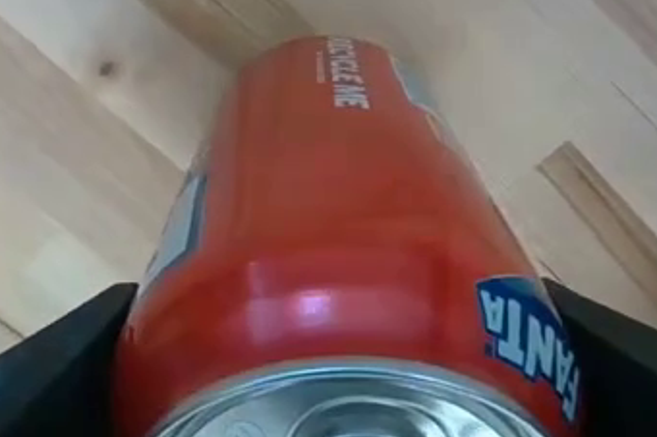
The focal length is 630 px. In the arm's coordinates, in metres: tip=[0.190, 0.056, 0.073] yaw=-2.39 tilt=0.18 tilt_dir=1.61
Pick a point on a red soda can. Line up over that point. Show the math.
Red soda can: at (333, 254)
Where the gripper would land: (340, 318)
Gap right in the image ~ -0.001 m
Gap up in the image ~ 0.033 m
Image right, in the arm's axes = (cos(yaw), sin(yaw)) = (cos(-2.39), sin(-2.39)) = (-0.731, -0.683)
Image up, in the arm's axes = (-sin(yaw), cos(yaw)) = (0.683, -0.731)
Move = gap right * image right + gap up * image up = -0.001 * (-0.731, -0.683) + 0.033 * (0.683, -0.731) = (0.023, -0.023) m
Target = tip + move = (0.190, 0.056) + (0.023, -0.023) = (0.213, 0.033) m
Length of the move = sqrt(0.023**2 + (-0.023)**2) = 0.033 m
Lined up before moving (within 0.02 m)? 0.033 >= 0.02, so no
